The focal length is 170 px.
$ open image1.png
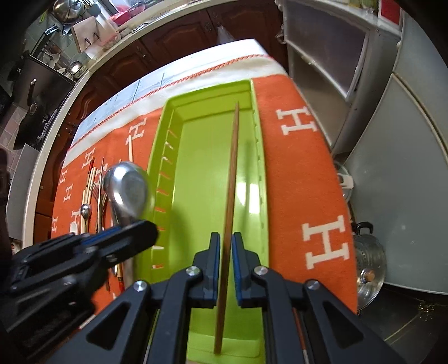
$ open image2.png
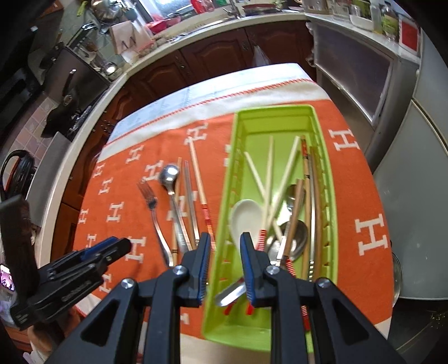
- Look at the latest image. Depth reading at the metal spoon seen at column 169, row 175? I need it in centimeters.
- Maybe 27.9 cm.
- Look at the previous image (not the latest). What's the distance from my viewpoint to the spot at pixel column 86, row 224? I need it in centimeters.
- Maybe 23.9 cm.
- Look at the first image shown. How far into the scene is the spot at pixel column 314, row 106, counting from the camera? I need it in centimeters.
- The spot at pixel column 314, row 106 sits about 72.7 cm away.
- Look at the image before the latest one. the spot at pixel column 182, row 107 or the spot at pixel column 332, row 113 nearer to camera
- That would be the spot at pixel column 182, row 107.
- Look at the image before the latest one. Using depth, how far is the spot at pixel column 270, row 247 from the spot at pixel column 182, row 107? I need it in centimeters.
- Roughly 20.6 cm in a straight line.
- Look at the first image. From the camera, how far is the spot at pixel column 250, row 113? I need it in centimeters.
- 21.0 cm or so.
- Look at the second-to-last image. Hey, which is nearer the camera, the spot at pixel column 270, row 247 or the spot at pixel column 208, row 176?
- Looks like the spot at pixel column 270, row 247.
